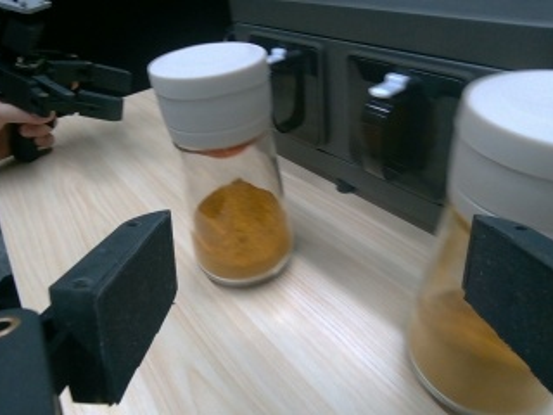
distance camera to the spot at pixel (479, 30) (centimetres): 17.2
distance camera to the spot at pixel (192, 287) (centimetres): 23.8
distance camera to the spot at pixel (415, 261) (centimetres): 22.6
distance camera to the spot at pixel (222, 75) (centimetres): 16.5
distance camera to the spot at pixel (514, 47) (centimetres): 16.5
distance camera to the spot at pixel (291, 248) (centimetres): 24.5
